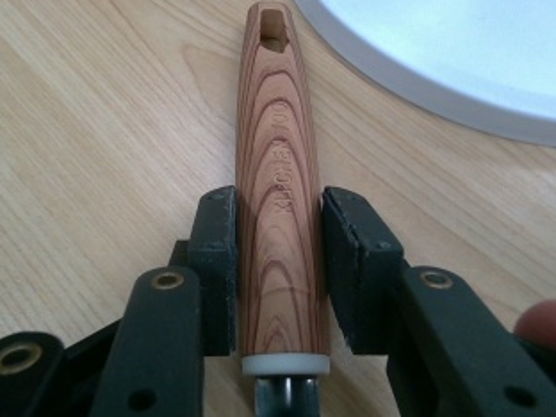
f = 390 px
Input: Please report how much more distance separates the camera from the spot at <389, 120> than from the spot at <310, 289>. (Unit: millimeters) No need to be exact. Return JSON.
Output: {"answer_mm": 51}
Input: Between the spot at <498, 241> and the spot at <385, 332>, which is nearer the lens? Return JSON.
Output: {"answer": "spot at <385, 332>"}
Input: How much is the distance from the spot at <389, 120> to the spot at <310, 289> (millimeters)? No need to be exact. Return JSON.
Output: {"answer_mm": 76}
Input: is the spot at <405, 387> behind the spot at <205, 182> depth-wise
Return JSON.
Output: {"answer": false}
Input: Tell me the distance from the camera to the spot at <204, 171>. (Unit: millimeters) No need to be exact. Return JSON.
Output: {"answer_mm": 122}
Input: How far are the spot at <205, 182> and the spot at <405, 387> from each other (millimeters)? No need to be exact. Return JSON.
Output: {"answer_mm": 79}
